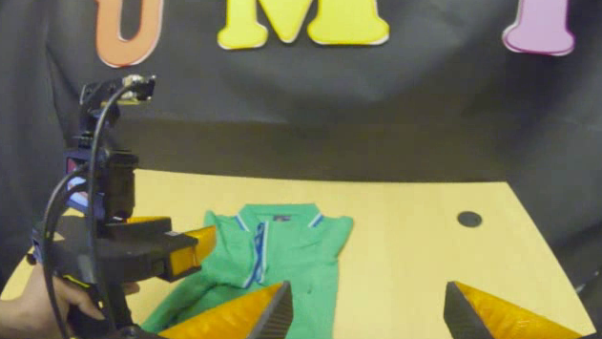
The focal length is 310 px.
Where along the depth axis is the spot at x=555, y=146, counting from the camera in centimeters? It's roughly 48.8 centimeters from the lens.
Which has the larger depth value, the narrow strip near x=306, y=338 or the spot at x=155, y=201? The spot at x=155, y=201 is the more distant one.
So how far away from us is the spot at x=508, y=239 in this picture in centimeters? 45.3 centimeters, roughly.
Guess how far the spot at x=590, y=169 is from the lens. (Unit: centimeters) Looks like 44.4 centimeters.
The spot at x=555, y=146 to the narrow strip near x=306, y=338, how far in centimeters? Best guess: 64.0 centimeters.
